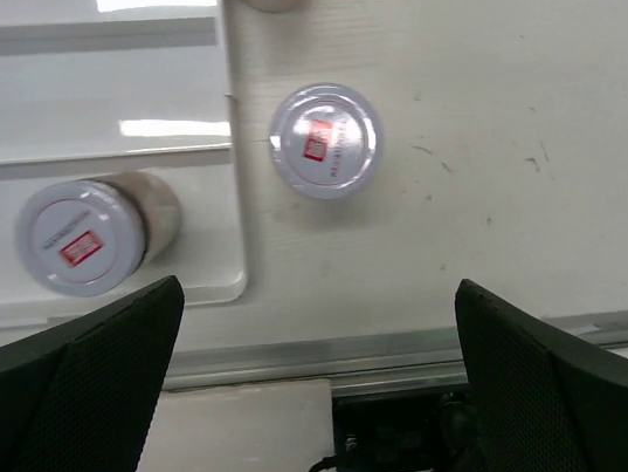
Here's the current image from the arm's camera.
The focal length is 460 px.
Input: Please compare the point at (388, 56) and the point at (406, 455) and say which is nearer to the camera.
A. the point at (406, 455) B. the point at (388, 56)
Output: B
Input: How far is the point at (294, 380) from the point at (401, 24)?
A. 83.0 centimetres B. 48.2 centimetres C. 28.0 centimetres D. 142.9 centimetres
Output: C
Input: The point at (294, 380) and the point at (64, 377): which one is nearer to the camera?
A. the point at (294, 380) B. the point at (64, 377)
Output: B
Input: More than 80 centimetres between the camera and the point at (23, 190)?
A. No B. Yes
Output: A
